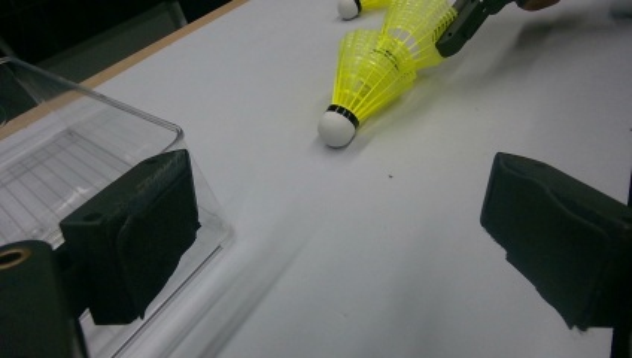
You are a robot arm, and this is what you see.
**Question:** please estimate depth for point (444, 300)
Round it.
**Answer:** 0.15 m

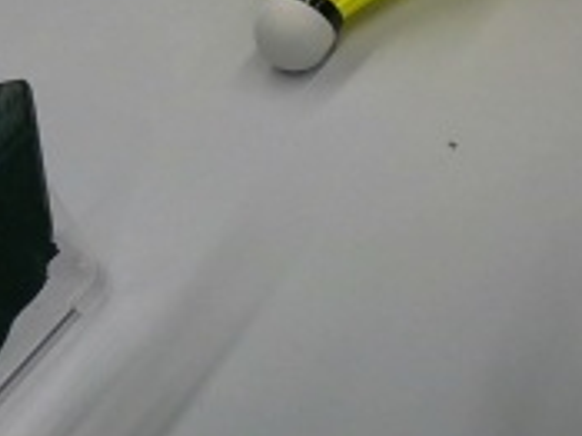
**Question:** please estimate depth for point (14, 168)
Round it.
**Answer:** 0.09 m

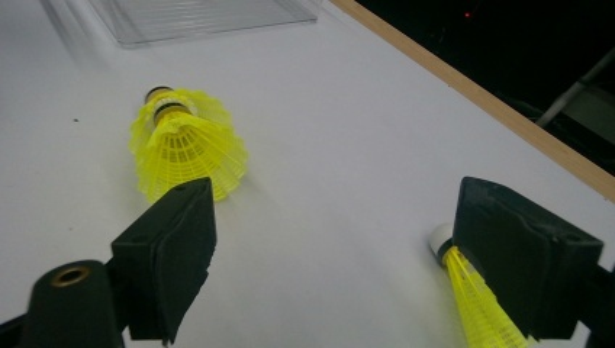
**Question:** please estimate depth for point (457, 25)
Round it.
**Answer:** 1.84 m

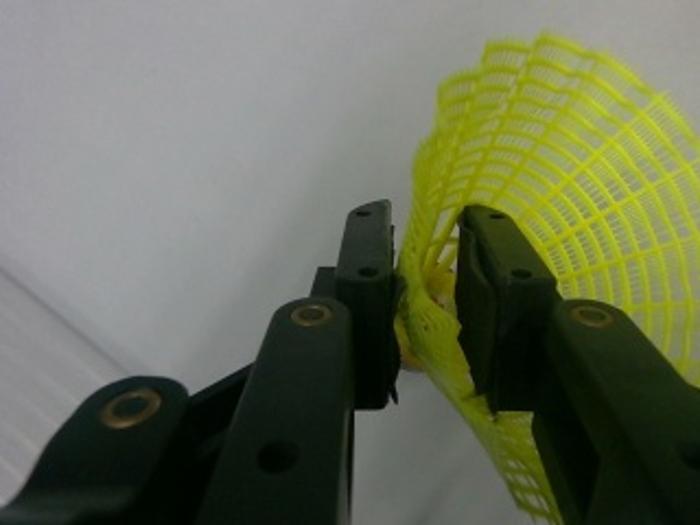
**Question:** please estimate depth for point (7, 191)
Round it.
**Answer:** 0.18 m

